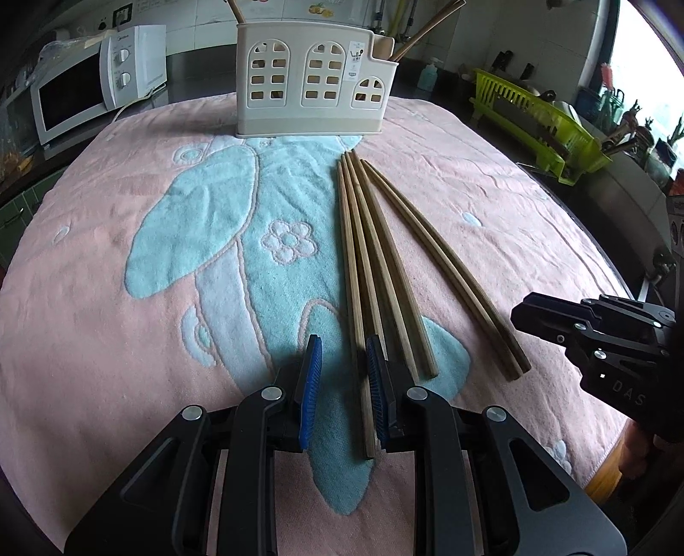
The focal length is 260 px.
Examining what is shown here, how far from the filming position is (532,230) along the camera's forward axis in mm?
249

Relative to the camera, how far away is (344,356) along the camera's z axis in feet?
0.43

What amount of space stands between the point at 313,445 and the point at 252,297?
0.282 ft

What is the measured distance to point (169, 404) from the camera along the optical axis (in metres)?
0.10

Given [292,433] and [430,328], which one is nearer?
[292,433]

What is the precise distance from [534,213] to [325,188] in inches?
10.92

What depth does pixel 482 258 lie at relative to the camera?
19.6 cm

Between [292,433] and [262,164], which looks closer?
[292,433]

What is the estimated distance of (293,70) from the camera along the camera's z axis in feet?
0.70

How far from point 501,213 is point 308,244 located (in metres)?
0.22

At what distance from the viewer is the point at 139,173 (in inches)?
7.84

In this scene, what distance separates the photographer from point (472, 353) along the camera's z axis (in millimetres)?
142

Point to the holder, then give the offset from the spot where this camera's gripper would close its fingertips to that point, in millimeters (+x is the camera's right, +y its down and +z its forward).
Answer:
(316, 76), offset (-30, -255, 99)

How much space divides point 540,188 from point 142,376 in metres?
0.56

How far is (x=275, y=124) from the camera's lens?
0.26m

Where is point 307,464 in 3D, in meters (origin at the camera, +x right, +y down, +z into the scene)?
(-0.017, 0.083, 0.094)

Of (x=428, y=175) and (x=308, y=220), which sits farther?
(x=428, y=175)

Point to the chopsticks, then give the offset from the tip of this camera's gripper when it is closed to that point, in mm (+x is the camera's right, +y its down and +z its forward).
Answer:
(375, 264), offset (20, -42, 37)

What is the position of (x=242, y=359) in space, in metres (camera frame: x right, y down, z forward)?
(-0.051, 0.041, 0.120)
